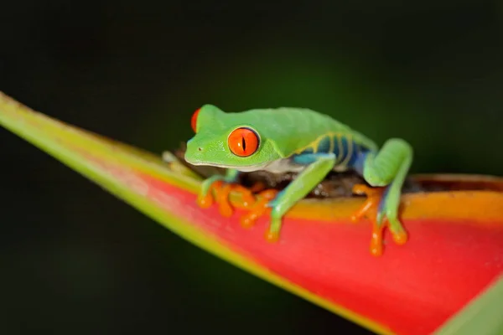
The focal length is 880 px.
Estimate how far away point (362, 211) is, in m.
0.176
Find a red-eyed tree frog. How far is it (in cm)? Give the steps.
Pixel: (297, 155)
Opposite edges: (194, 135), (406, 175)
Span in pixels = sqrt((406 - 194)**2 + (175 - 135)**2) = 216 px
Actual span ~ 4.7 cm
Depth = focal length * actual span / span in pixels = 880 * 4.7 / 216 = 19.1 cm
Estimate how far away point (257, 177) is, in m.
0.211
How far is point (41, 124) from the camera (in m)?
0.178
